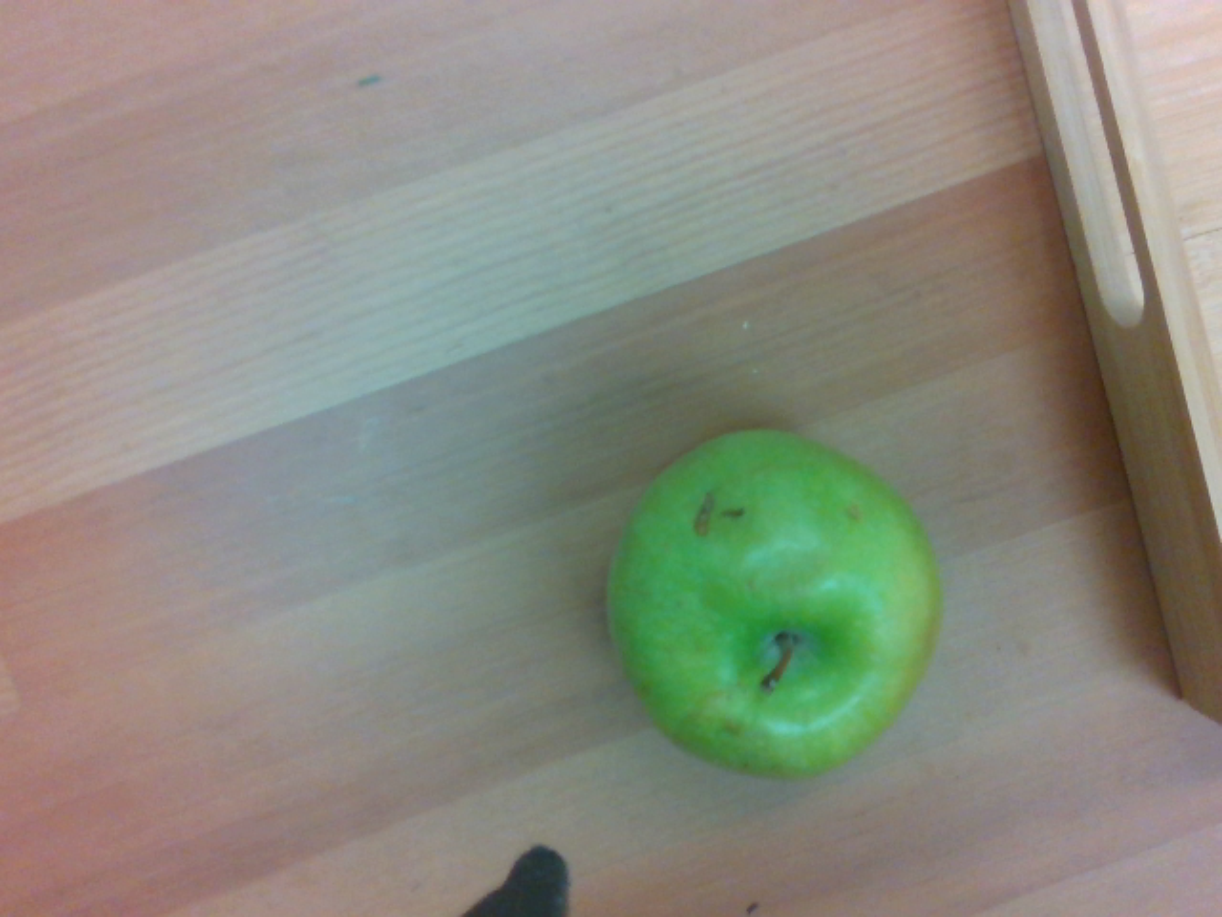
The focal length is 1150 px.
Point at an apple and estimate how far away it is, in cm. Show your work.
Location: (774, 598)
Edges: (698, 753), (846, 458)
Span in pixels = sqrt((846 - 698)**2 + (753 - 458)**2) = 330 px
Physical span ~ 6.6 cm
Depth = focal length * physical span / span in pixels = 1150 * 6.6 / 330 = 23.0 cm
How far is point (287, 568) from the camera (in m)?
0.269
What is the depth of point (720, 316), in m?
0.274
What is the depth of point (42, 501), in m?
0.266
